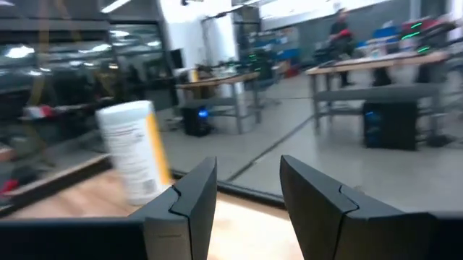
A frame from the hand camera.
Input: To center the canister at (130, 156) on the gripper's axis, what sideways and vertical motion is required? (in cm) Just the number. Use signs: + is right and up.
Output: [-21.2, -16.5]
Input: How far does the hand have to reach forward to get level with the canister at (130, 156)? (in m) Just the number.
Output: 0.324
